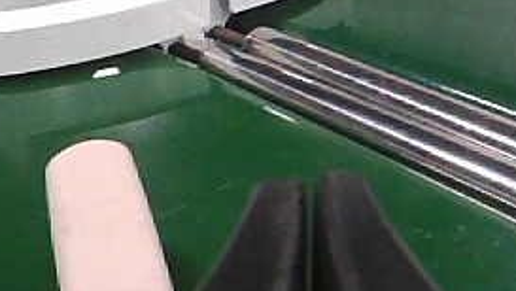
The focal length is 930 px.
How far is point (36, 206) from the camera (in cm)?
48.3
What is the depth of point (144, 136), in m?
0.56
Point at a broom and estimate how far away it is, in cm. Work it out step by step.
Position in the image: (108, 261)
Endpoints: (58, 276), (162, 250)
Size in the image = sqrt((162 - 58)**2 + (276 - 250)**2) = 107 px
Real size ~ 3.8 cm
Depth = focal length * real size / size in the image = 930 * 3.8 / 107 = 33.0 cm
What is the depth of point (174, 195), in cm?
49.0
